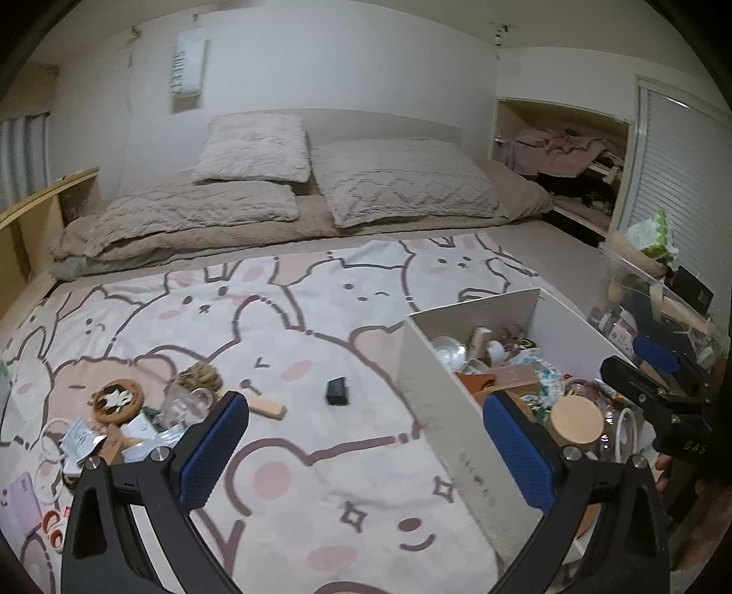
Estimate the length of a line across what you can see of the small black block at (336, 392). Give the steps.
Physical size ~ 3.5 cm
Endpoints: (336, 377), (337, 405)
Size in the image = sqrt((337 - 336)**2 + (405 - 377)**2) = 28 px
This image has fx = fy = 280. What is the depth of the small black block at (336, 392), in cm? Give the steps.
Distance from the camera = focal length * physical size / size in the image = 280 * 3.5 / 28 = 35.0 cm
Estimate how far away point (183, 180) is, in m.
0.690
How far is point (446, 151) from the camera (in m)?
0.983
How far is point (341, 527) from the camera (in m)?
0.212
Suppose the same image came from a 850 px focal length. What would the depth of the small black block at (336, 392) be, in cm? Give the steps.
Distance from the camera = focal length * physical size / size in the image = 850 * 3.5 / 28 = 106.2 cm
